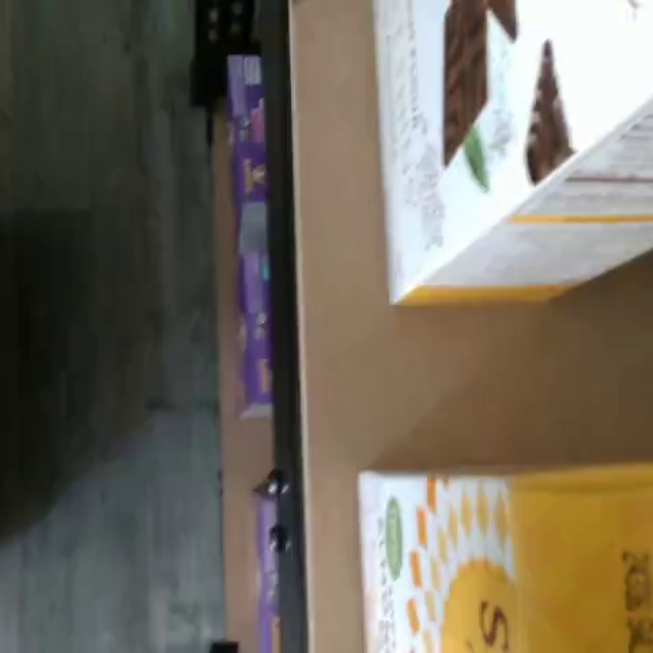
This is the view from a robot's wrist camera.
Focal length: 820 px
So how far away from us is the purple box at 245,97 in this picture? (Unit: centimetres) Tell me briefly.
74.7 cm.
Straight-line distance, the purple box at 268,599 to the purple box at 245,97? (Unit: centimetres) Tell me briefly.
Looks like 44.1 cm.
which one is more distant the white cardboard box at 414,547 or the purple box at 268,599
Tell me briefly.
Looks like the purple box.
